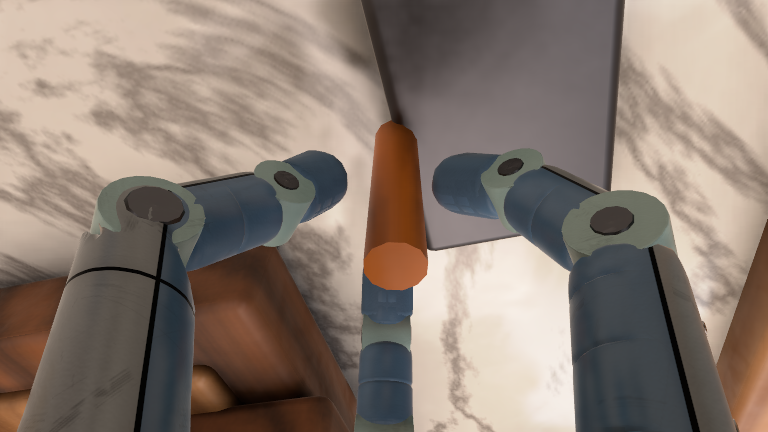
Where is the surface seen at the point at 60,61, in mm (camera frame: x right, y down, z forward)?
(-146, -70, 186)

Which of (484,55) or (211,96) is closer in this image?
(484,55)

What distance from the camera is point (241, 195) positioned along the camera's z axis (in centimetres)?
9.0

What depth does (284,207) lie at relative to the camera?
0.099m

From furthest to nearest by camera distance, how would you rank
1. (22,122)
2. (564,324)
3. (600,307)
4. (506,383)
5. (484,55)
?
(506,383) > (564,324) > (22,122) > (484,55) > (600,307)

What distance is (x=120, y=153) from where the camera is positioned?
0.213 m

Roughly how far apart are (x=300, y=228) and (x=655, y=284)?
19.7 centimetres

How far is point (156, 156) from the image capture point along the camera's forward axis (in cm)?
21.3

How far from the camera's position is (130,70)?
7.39 inches

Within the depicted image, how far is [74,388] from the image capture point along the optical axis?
0.164 ft

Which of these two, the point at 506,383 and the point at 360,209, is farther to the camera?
the point at 506,383

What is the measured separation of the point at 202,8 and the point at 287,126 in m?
0.059

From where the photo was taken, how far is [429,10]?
0.143 m

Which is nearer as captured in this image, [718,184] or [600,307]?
[600,307]

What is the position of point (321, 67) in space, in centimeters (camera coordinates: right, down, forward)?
(-2.8, -6.6, 18.5)

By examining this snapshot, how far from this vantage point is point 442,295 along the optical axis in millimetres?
268

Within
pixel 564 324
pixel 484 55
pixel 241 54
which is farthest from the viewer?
pixel 564 324

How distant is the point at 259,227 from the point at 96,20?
0.152m

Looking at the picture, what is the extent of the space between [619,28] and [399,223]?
109 millimetres

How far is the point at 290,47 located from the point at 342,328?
18.8 centimetres

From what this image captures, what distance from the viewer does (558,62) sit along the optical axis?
15.3cm

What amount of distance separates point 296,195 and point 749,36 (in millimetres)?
202

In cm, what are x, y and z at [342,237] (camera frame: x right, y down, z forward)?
(-2.4, 1.3, 24.2)
